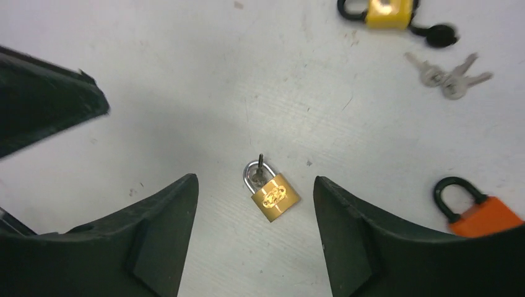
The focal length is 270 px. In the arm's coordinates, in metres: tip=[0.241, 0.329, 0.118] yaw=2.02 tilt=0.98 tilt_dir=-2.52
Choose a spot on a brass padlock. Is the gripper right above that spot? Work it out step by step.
Brass padlock: pixel (276, 196)
Where the gripper would land: (286, 177)
Gap right in the picture ≈ -0.008 m
Gap up in the picture ≈ -0.017 m
Picture right, in the arm's axes = (cos(yaw), sin(yaw)) = (cos(2.02), sin(2.02)) = (-0.434, 0.901)
Picture up, in the arm's axes = (-sin(yaw), cos(yaw)) = (-0.901, -0.434)
Move = gap right × picture right + gap up × picture up = -0.008 × (-0.434, 0.901) + (-0.017) × (-0.901, -0.434) = (0.019, 0.000) m
Target = tip + move = (0.241, 0.329) + (0.019, 0.000) = (0.260, 0.329) m
Length of the move = √(0.019² + 0.000²) = 0.019 m
Lined up (within 0.02 m)? 0.019 < 0.02, so yes
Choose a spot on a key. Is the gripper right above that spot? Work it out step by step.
Key: pixel (431, 71)
Where the gripper would land: (286, 177)
Gap right in the picture ≈ 0.130 m
Gap up in the picture ≈ 0.094 m
Picture right, in the arm's axes = (cos(yaw), sin(yaw)) = (cos(2.02), sin(2.02)) = (-0.434, 0.901)
Picture up, in the arm's axes = (-sin(yaw), cos(yaw)) = (-0.901, -0.434)
Move = gap right × picture right + gap up × picture up = 0.130 × (-0.434, 0.901) + 0.094 × (-0.901, -0.434) = (-0.141, 0.076) m
Target = tip + move = (0.241, 0.329) + (-0.141, 0.076) = (0.100, 0.405) m
Length of the move = √((-0.141)² + 0.076²) = 0.160 m
Lined up (within 0.02 m)? 0.160 ≥ 0.02, so no
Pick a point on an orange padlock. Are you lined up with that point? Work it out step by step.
Orange padlock: pixel (489, 218)
Where the gripper would land: (286, 177)
Gap right in the picture ≈ 0.157 m
Gap up in the picture ≈ -0.030 m
Picture right, in the arm's axes = (cos(yaw), sin(yaw)) = (cos(2.02), sin(2.02)) = (-0.434, 0.901)
Picture up, in the arm's axes = (-sin(yaw), cos(yaw)) = (-0.901, -0.434)
Move = gap right × picture right + gap up × picture up = 0.157 × (-0.434, 0.901) + (-0.030) × (-0.901, -0.434) = (-0.041, 0.154) m
Target = tip + move = (0.241, 0.329) + (-0.041, 0.154) = (0.200, 0.483) m
Length of the move = √((-0.041)² + 0.154²) = 0.159 m
Lined up (within 0.02 m)? 0.159 ≥ 0.02, so no
